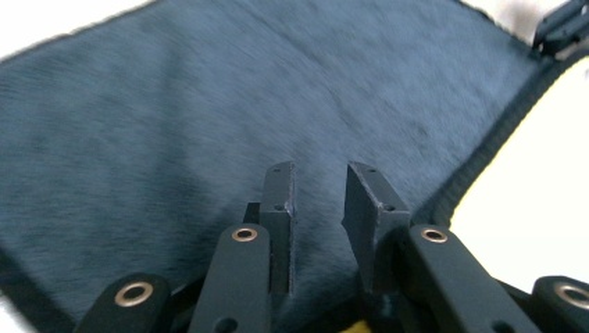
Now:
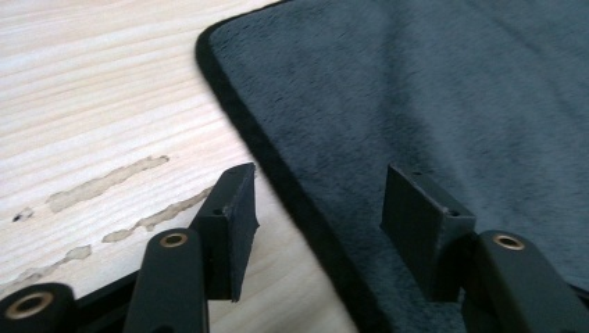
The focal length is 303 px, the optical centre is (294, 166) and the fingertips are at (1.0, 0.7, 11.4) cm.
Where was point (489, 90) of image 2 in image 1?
[277, 117]
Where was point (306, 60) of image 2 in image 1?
[61, 127]
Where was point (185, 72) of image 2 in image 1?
out of view
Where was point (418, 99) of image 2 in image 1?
[202, 147]
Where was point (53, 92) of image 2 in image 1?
out of view
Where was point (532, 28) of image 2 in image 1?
[318, 38]
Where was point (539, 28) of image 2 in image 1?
[324, 37]
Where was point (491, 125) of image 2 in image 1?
[277, 155]
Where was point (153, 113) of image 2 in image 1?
out of view
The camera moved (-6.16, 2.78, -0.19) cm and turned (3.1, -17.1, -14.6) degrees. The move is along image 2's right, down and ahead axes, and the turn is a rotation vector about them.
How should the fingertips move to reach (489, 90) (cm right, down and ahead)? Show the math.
In image 1: (277, 117)
Lens distortion: small
Corrected for the turn = (277, 117) rotated by (-3.1, 17.1, 14.6) degrees = (379, 141)
Shift in x = 379 - 489 = -110 px
Pixels from centre = 379 - 294 = 85 px
Depth = (focal length * move right - pixels from centre * move ahead) / shift = (303 * (-6.16) - 85 * (-0.19)) / (-110) = (-1866.48 - (-16.15)) / (-110) = -1850.33 / (-110) = 16.8 cm
Right of the camera = (x - centre x) * depth / focal length = (489 - 294) * 16.8 / 303 = 10.8 cm
Down from the camera = (y - centre y) * depth / focal length = (90 - 166) * 16.8 / 303 = -4.2 cm
Offset = (right, down, depth) - fingertips = (10.8, -4.2, 16.8) - (1.0, 0.7, 11.4) = (9.8, -4.9, 5.4) cm
Would closing now pinch that exact spot? no
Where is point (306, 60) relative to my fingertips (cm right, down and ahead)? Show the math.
In image 1: (61, 127)
Lens distortion: small
Corrected for the turn = (61, 127) rotated by (-3.1, 17.1, 14.6) degrees = (193, 110)
Shift in x = 193 - 306 = -113 px
Pixels from centre = 193 - 294 = -101 px
Depth = (focal length * move right - pixels from centre * move ahead) / shift = (303 * (-6.16) - (-101) * (-0.19)) / (-113) = (-1866.48 - 19.19) / (-113) = -1885.67 / (-113) = 16.7 cm
Right of the camera = (x - centre x) * depth / focal length = (306 - 294) * 16.7 / 303 = 0.7 cm
Down from the camera = (y - centre y) * depth / focal length = (60 - 166) * 16.7 / 303 = -5.8 cm
Offset = (right, down, depth) - fingertips = (0.7, -5.8, 16.7) - (1.0, 0.7, 11.4) = (-0.3, -6.5, 5.3) cm
Would closing now pinch that exact spot? no
